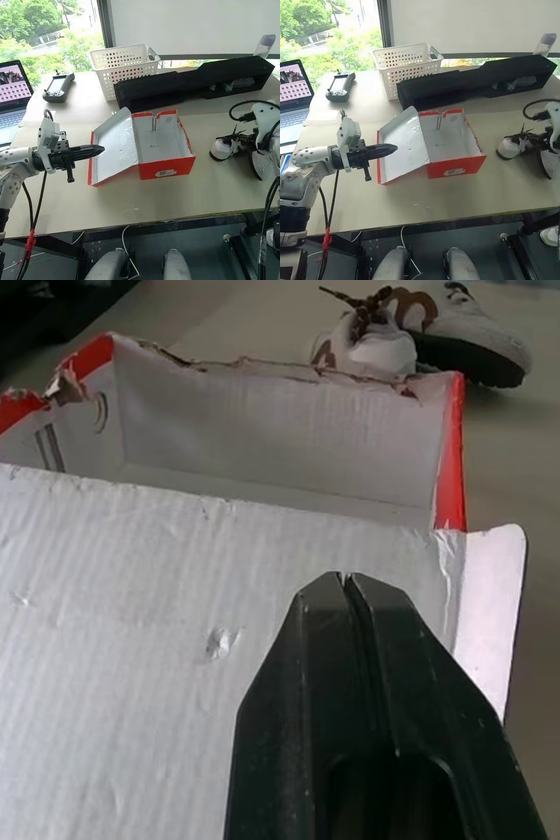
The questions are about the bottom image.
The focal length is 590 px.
The distance from the camera to the lid at (44, 698) is 13 centimetres.
distance from the lid at (44, 698) to the point at (64, 487) is roughly 6 centimetres
Along the camera's viewing axis, the point at (64, 487) is 16 centimetres out.
The range offset of the point at (398, 328) beyond the point at (248, 433) is 11 centimetres.
The photo places the point at (502, 582) at a depth of 13 centimetres.
Comparing the point at (38, 720) and the point at (434, 702), the more distant object is the point at (38, 720).
The distance between the lens and the point at (404, 570) is 14 centimetres.
